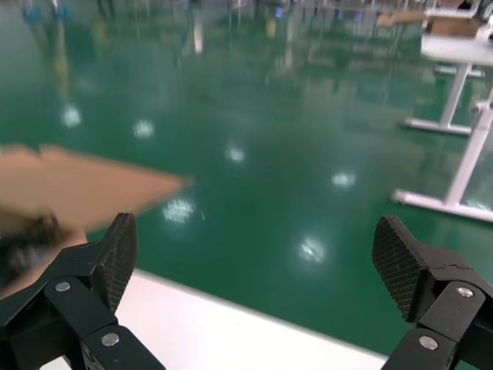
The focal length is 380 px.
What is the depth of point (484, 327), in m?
0.092
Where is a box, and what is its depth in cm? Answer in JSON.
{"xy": [448, 26], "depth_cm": 131.4}
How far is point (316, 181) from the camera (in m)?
1.989
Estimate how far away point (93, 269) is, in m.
0.105
